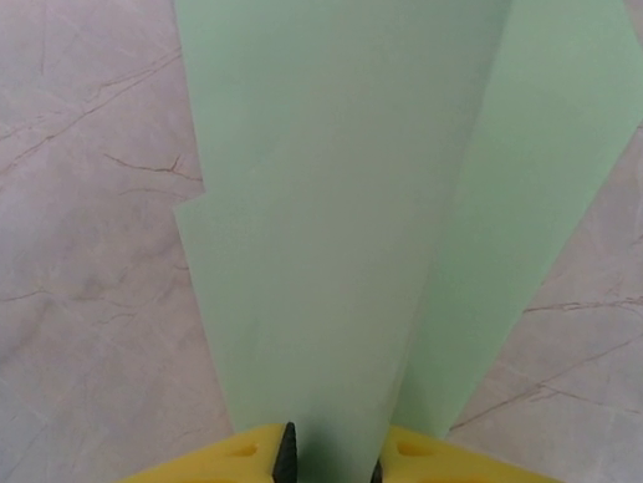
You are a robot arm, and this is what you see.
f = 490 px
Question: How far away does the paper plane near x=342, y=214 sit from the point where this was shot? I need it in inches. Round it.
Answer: 4 in

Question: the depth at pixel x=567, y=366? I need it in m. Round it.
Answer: 0.09 m

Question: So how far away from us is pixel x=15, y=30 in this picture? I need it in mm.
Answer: 120 mm

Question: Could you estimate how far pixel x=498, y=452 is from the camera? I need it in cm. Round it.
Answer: 9 cm

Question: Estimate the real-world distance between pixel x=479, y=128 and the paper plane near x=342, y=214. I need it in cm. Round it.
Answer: 3 cm

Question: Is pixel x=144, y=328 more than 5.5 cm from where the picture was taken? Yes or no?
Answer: yes

